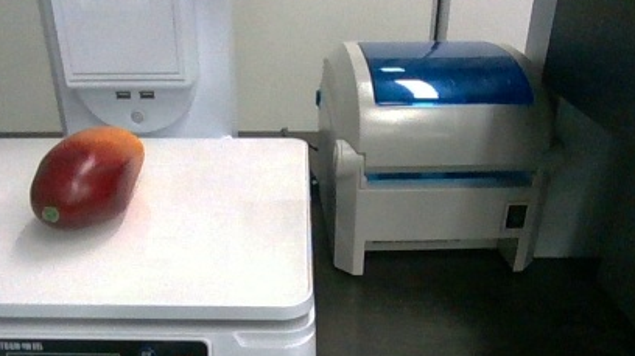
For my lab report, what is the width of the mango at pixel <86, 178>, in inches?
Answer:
~2.5 inches.
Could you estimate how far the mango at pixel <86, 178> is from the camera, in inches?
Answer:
~15.9 inches.
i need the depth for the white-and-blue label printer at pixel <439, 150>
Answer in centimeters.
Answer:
~48.7 centimeters.
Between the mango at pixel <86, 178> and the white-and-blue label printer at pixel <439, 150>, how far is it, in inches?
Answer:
~10.4 inches.
